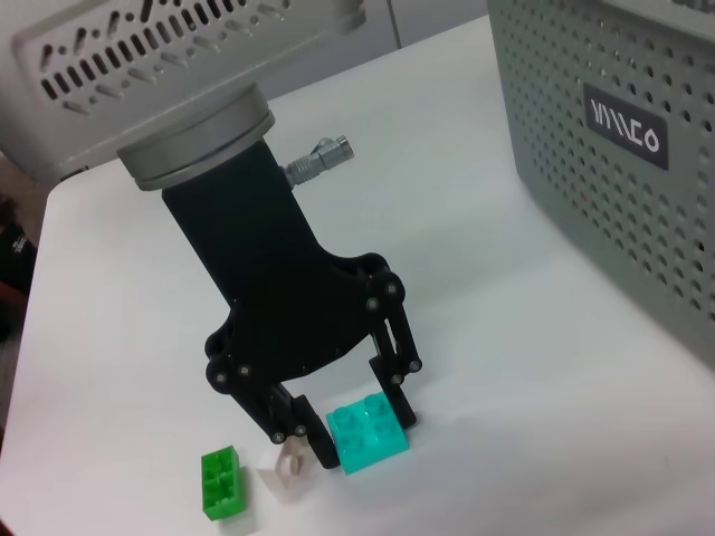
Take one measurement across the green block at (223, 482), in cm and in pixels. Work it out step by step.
True span ≈ 1.9 cm
Edges: (202, 486), (241, 480)
Span in pixels = √((241 - 202)² + (486 - 480)²) = 39 px
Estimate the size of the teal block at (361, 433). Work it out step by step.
True span ≈ 3.1 cm
Edges: (335, 444), (396, 419)
Span in pixels = √((396 - 335)² + (444 - 419)²) = 66 px
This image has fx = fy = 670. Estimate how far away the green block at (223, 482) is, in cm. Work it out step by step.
Depth = focal length · true span / span in pixels = 670 · 1.9 / 39 = 32.6 cm
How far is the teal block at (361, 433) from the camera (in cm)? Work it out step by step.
Depth = focal length · true span / span in pixels = 670 · 3.1 / 66 = 31.5 cm
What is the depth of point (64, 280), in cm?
52.3
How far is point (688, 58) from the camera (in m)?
0.232
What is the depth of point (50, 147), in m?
0.196
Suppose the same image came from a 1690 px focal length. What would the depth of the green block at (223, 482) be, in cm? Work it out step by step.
Depth = focal length · true span / span in pixels = 1690 · 1.9 / 39 = 82.3 cm
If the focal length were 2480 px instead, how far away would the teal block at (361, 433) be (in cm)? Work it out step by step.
Depth = focal length · true span / span in pixels = 2480 · 3.1 / 66 = 116.5 cm
